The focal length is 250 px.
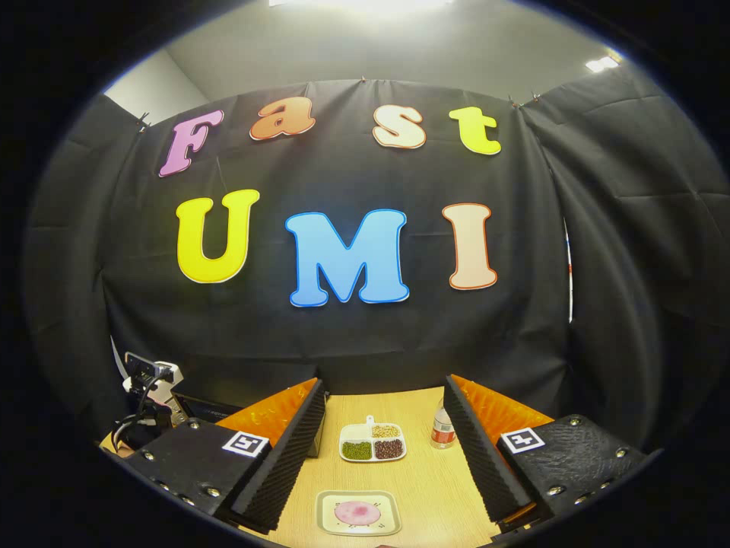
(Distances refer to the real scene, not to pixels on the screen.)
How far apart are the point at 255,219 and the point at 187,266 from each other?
29.8cm

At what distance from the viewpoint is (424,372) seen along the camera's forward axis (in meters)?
0.708

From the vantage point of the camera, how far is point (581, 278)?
2.019 ft

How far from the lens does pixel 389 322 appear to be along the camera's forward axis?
69.8 cm

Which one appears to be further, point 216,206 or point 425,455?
point 216,206

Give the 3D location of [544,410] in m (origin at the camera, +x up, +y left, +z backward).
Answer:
(-0.649, -0.742, -0.652)

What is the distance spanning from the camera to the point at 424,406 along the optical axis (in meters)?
0.606

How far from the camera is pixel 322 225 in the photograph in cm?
67.6

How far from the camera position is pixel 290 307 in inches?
26.94

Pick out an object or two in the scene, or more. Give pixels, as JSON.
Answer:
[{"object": "small square plate", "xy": [357, 512]}, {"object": "water bottle", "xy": [442, 428]}]

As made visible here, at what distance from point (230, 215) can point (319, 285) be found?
0.383m

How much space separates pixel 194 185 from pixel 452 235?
2.932ft

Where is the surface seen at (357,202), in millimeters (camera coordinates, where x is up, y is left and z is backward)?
(236, 23, -678)

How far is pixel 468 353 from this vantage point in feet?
2.326

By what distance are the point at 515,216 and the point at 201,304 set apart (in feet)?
3.597

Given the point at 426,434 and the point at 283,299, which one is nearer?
the point at 426,434

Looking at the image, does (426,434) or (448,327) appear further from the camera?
(448,327)

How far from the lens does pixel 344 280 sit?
0.684m
